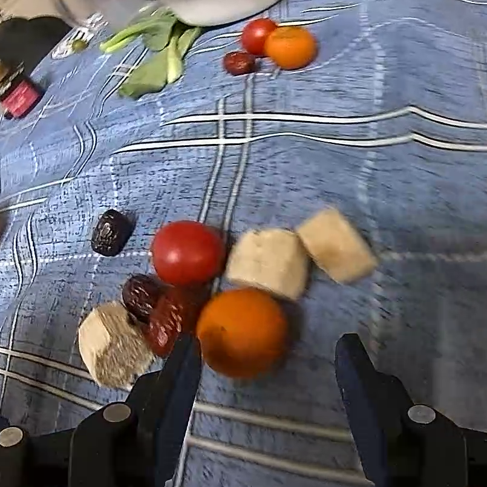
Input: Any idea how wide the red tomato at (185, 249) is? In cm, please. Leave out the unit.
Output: 3.3
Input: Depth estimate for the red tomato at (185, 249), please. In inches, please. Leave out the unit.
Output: 6.1
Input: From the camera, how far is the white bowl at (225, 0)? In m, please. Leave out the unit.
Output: 0.256
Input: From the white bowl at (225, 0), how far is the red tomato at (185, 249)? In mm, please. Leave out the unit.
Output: 225
